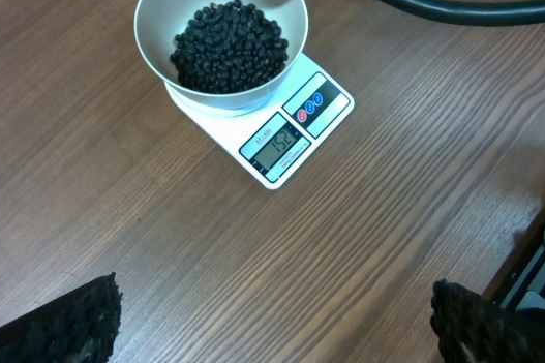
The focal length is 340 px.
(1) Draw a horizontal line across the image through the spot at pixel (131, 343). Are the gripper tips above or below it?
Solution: above
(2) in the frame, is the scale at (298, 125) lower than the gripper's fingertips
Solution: nope
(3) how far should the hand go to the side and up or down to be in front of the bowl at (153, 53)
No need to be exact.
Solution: 13 cm to the left / 4 cm up
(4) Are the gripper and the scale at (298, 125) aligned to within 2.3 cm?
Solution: nope
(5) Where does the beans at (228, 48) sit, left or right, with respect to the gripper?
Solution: left
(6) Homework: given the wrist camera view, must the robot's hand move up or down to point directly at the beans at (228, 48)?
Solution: up
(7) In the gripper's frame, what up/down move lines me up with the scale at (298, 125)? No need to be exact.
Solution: 5 cm down
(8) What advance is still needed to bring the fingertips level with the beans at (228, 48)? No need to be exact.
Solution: 31 cm
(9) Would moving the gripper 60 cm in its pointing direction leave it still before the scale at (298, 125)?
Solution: nope
